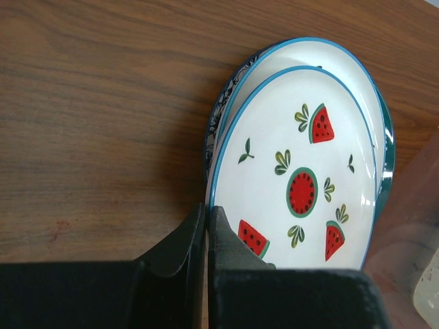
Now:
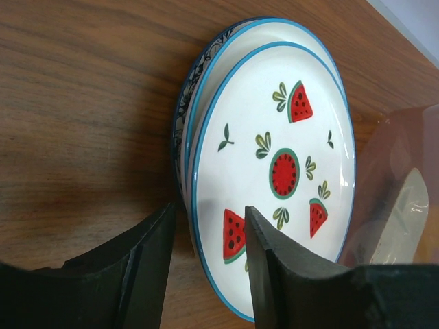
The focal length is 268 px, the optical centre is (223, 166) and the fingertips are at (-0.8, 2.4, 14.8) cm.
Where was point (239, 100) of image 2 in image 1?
[259, 118]
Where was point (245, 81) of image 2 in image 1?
[268, 100]
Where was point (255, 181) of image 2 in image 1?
[272, 196]
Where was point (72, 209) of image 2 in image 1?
[127, 207]
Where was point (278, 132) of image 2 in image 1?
[298, 151]
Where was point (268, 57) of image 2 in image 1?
[291, 80]
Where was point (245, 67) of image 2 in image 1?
[268, 88]
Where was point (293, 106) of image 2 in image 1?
[314, 127]
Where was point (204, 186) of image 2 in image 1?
[224, 195]
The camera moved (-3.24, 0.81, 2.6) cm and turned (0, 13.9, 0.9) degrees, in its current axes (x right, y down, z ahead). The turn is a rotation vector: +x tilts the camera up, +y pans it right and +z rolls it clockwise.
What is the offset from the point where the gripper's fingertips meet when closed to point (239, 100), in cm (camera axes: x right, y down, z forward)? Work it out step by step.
Match in image 1: (259, 118)
Lens distortion: small
Without the rotation = (259, 118) rotated by (0, -13.9, -0.9) degrees = (193, 118)
Shift in x = 193 − 239 = -46 px
Pixels from centre = 193 − 223 = -30 px
Depth = (focal length × move right − pixels from centre × move ahead) ÷ shift = (268 × (-3.24) − (-30) × 2.6) ÷ (-46) = (-868.32 − (-78)) ÷ (-46) = -790.32 ÷ (-46) = 17.2 cm
Right of the camera = (x − centre x) × depth ÷ focal length = (239 − 223) × 17.2 ÷ 268 = 1.0 cm
Down from the camera = (y − centre y) × depth ÷ focal length = (100 − 166) × 17.2 ÷ 268 = -4.2 cm
From the fingertips = (right, down, depth) − fingertips = (1.0, -4.2, 17.2) − (-0.8, 2.4, 14.8) = (1.8, -6.6, 2.4) cm
Between the fingers? no
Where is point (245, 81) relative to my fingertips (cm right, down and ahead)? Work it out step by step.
Match in image 1: (268, 100)
Lens distortion: small
Without the rotation = (268, 100) rotated by (0, -13.9, -0.9) degrees = (201, 101)
Shift in x = 201 − 245 = -44 px
Pixels from centre = 201 − 223 = -22 px
Depth = (focal length × move right − pixels from centre × move ahead) ÷ shift = (268 × (-3.24) − (-22) × 2.6) ÷ (-44) = (-868.32 − (-57.2)) ÷ (-44) = -811.12 ÷ (-44) = 18.4 cm
Right of the camera = (x − centre x) × depth ÷ focal length = (245 − 223) × 18.4 ÷ 268 = 1.5 cm
Down from the camera = (y − centre y) × depth ÷ focal length = (81 − 166) × 18.4 ÷ 268 = -5.8 cm
From the fingertips = (right, down, depth) − fingertips = (1.5, -5.8, 18.4) − (-0.8, 2.4, 14.8) = (2.3, -8.2, 3.6) cm
Between the fingers? no
